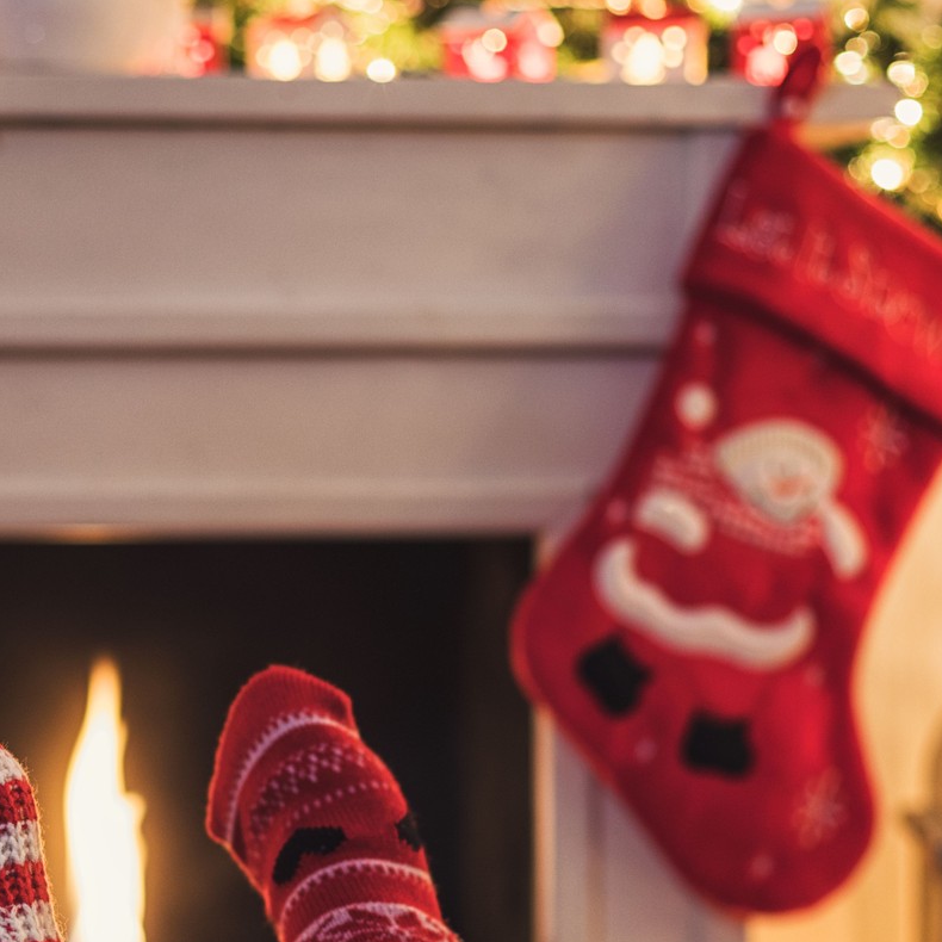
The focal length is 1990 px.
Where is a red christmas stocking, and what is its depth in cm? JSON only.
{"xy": [761, 527], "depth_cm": 104.8}
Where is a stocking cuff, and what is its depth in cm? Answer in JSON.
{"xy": [853, 280], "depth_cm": 104.7}
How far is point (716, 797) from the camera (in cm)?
104.0
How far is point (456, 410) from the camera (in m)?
1.053
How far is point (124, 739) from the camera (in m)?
1.145
